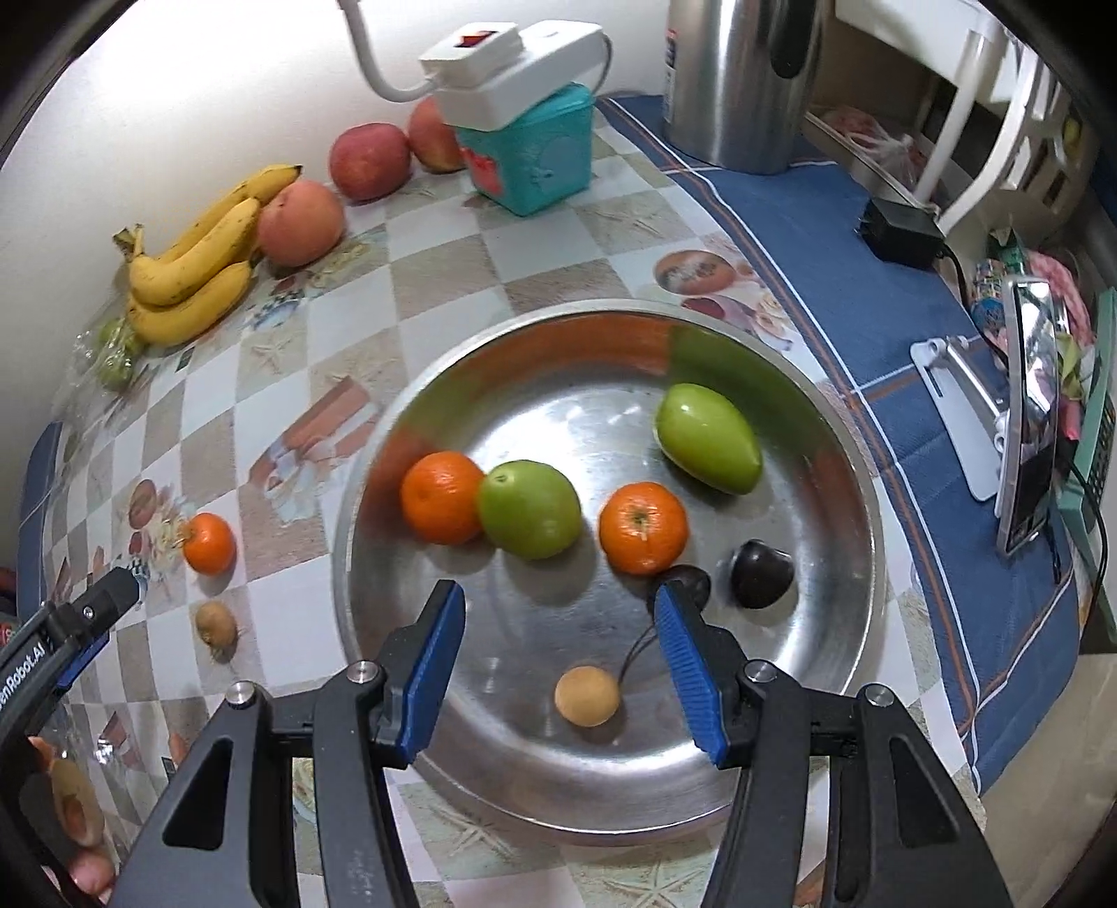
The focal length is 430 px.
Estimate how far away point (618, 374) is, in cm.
20.1
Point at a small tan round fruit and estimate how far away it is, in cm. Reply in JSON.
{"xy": [587, 695], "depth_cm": 14.7}
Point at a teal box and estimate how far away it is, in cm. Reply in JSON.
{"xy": [533, 162], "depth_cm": 21.1}
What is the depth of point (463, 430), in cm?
19.7
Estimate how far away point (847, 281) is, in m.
0.22
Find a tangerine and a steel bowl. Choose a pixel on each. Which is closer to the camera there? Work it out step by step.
Tangerine: pixel (641, 524), depth ≈ 15.6 cm
Steel bowl: pixel (564, 385), depth ≈ 20.3 cm
Comparison: 15.6 < 20.3
Closer: tangerine
